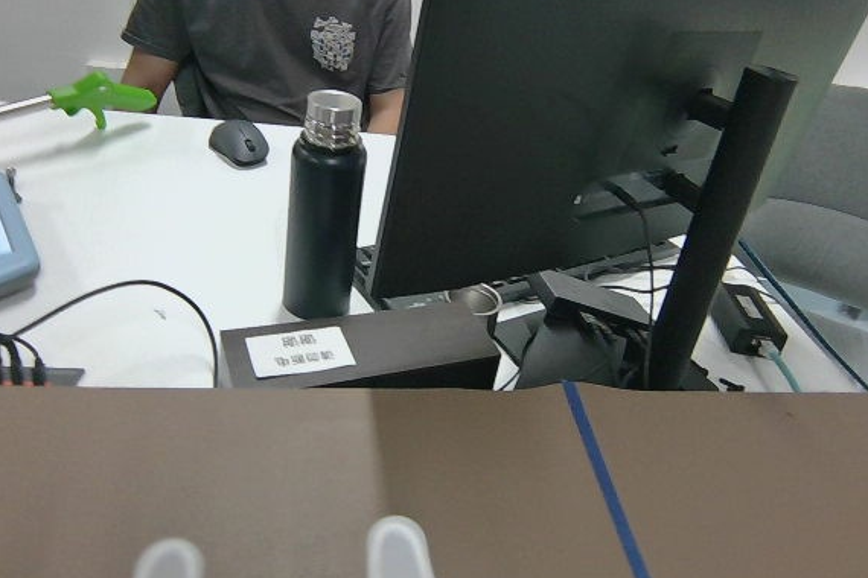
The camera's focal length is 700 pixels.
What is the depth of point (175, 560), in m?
0.20
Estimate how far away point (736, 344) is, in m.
0.77
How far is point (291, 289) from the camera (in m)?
0.70
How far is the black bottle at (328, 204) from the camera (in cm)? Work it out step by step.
Real size ≈ 6.3 cm
Opposite edges: (290, 200), (358, 208)
Size in pixels = sqrt((358 - 290)^2 + (208 - 200)^2) = 68 px
Depth = focal length * real size / size in pixels = 700 * 6.3 / 68 = 64.9 cm
